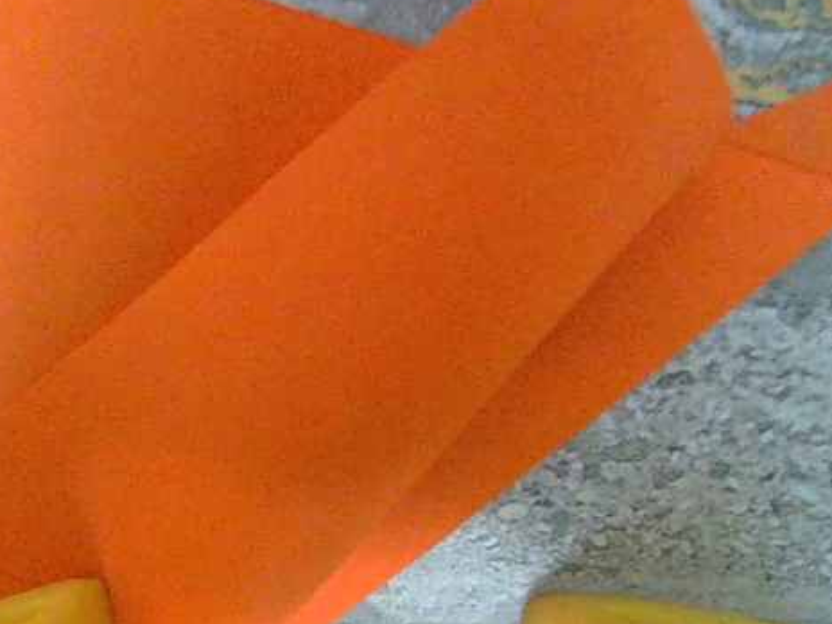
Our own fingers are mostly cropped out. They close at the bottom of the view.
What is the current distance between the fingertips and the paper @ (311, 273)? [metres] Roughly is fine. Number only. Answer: 0.05
